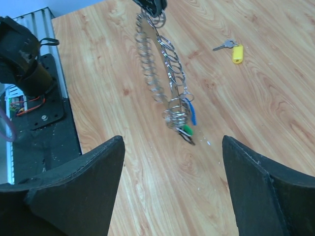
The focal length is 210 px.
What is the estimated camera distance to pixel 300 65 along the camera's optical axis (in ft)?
1.318

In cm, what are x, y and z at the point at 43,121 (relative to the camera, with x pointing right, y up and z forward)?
(-22.3, -0.7, 43.1)

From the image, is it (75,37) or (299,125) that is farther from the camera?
(75,37)

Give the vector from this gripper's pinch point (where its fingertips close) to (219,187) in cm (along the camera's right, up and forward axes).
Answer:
(9.0, -9.2, 17.2)

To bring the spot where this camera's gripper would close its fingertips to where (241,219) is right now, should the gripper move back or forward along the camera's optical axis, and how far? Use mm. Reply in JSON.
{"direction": "back", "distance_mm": 58}

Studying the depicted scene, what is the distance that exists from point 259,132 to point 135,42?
34.9cm

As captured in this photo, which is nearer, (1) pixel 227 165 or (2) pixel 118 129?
(1) pixel 227 165

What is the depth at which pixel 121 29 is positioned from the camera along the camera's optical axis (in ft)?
1.780

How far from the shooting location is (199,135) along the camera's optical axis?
369 millimetres

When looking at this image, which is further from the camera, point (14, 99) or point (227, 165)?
point (14, 99)

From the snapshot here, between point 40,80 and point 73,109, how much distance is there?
0.272 feet

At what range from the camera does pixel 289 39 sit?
43.9 centimetres

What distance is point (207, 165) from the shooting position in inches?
13.44

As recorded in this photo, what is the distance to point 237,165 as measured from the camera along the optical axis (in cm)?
9.8

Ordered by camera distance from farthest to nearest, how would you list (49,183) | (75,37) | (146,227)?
(75,37) > (146,227) > (49,183)

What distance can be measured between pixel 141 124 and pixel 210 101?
14.0 cm

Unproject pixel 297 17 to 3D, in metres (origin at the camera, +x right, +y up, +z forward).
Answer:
(0.329, 0.237, 0.466)

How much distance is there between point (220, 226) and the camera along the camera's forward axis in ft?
0.974

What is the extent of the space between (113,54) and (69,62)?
4.16 inches

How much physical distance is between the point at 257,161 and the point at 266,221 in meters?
0.031

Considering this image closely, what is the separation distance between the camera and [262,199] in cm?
6.7

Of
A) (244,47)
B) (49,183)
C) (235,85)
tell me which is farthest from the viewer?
(244,47)

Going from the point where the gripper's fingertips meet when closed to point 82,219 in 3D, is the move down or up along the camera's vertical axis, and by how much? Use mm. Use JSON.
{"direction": "down", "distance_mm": 19}

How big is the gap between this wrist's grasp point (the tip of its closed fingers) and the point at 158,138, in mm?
231

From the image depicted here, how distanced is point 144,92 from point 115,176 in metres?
0.330

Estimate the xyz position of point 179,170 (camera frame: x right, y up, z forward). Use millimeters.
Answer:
(38, -86, 346)

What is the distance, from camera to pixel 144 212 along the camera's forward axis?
1.068 ft
